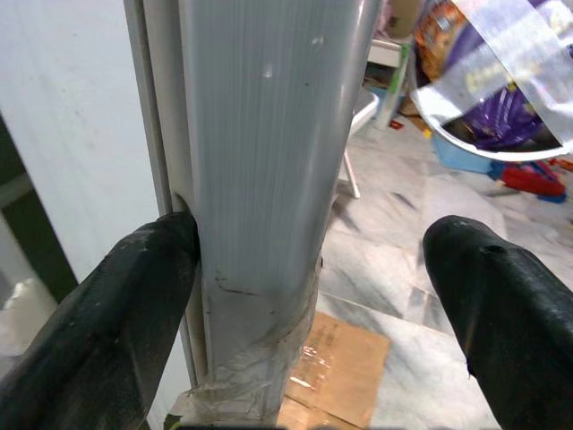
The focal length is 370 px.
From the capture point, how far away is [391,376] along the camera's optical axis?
880 millimetres

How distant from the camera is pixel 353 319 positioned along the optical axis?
97.4 centimetres

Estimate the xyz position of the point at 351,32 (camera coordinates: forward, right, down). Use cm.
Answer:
(6.5, 1.1, -3.3)

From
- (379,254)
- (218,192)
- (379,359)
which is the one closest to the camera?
(218,192)

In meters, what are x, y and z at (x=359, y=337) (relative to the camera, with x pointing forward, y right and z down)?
(0.937, 0.184, 0.307)

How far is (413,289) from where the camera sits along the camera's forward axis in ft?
3.51

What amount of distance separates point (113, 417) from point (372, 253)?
113.1cm

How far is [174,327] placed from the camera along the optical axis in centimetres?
8.4

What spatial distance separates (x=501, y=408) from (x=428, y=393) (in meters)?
0.93

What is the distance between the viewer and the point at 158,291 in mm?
72

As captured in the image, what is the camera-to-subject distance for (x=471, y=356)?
0.08m

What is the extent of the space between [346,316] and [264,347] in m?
0.91

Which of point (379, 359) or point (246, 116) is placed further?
point (379, 359)

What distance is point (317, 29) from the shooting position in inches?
2.48

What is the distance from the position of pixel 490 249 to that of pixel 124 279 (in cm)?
7.3

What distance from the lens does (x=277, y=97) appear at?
6.8 cm

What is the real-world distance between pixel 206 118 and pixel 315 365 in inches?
35.01

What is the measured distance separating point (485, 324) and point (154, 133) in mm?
93

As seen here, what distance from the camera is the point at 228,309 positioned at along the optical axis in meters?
0.10

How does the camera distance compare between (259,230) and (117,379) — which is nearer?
(117,379)

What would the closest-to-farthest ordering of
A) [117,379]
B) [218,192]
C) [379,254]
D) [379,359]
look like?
1. [117,379]
2. [218,192]
3. [379,359]
4. [379,254]

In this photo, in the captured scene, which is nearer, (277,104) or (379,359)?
(277,104)

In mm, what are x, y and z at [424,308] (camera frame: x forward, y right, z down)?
(1030, 387, 258)
